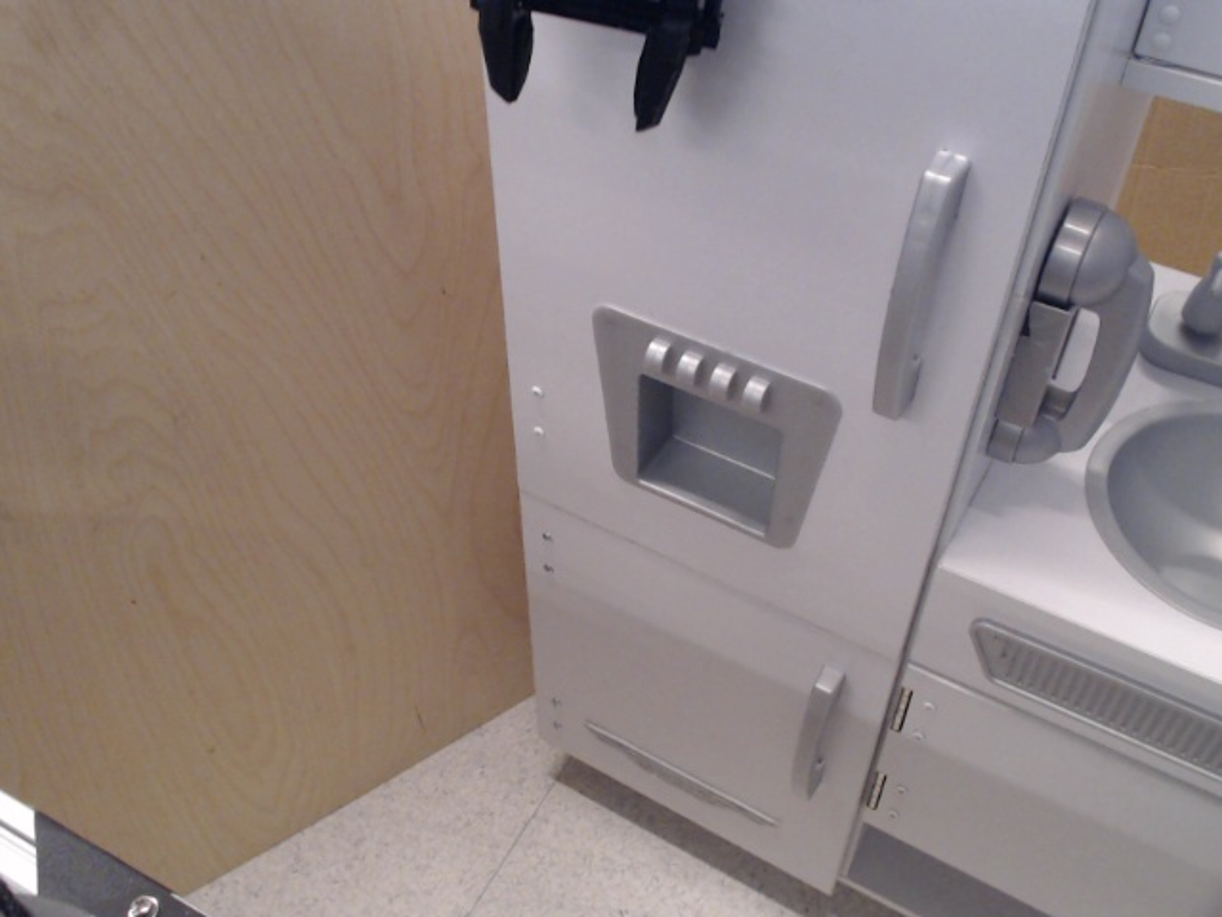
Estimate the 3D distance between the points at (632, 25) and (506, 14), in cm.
4.7
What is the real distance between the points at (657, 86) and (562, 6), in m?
0.05
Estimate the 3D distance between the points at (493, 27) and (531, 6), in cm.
1.7
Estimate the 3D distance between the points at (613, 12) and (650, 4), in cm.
1.4
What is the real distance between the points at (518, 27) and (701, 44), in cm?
7.2
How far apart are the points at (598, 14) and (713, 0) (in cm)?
4.4
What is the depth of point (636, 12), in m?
0.43
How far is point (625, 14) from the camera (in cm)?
43.3
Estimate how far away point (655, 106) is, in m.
0.45
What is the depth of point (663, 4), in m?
0.43
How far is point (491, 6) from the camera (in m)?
0.43
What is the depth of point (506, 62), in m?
0.46
